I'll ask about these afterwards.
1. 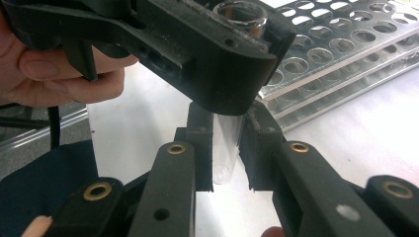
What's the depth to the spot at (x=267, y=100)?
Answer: 6.1 inches
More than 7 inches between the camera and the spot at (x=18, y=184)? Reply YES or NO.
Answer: YES
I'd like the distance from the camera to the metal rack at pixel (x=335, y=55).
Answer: 6.7 inches
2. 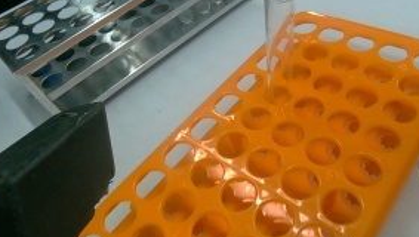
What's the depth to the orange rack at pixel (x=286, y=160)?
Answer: 6.6 inches
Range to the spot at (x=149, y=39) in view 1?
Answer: 2.4 inches
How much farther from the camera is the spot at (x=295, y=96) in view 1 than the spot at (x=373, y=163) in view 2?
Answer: 1.2 inches
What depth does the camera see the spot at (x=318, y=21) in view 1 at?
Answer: 7.8 inches
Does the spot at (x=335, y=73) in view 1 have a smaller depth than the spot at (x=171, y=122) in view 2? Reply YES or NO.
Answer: YES
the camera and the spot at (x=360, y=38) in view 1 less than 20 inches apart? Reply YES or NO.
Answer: YES
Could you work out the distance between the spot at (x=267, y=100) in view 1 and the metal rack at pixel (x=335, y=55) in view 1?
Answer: 2.8 inches
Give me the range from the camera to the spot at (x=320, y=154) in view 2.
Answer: 6.6 inches
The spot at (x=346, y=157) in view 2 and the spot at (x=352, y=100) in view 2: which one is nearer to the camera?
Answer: The spot at (x=346, y=157) in view 2
